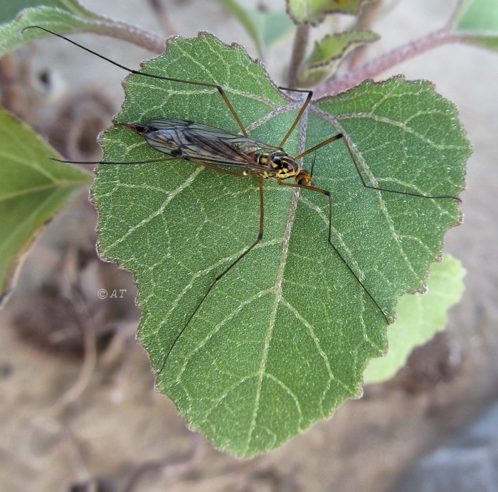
how long the crane fly in real life
Answer: 4.2 centimeters
Planning a pinch grasp on the sunlit leaf located at column 295, row 271: how wide is it?
Answer: 3.1 centimeters
How far away from the viewer does the sunlit leaf located at column 295, row 271 sit?
Answer: 5.8 centimeters
For my lab report, what is the width of the crane fly?
Answer: 2.7 centimeters
Between the sunlit leaf located at column 295, row 271 and the crane fly located at column 236, row 162, how far is it?
Answer: 1.3 centimeters
How far from the camera would you say the crane fly is?
Answer: 6.6 centimeters
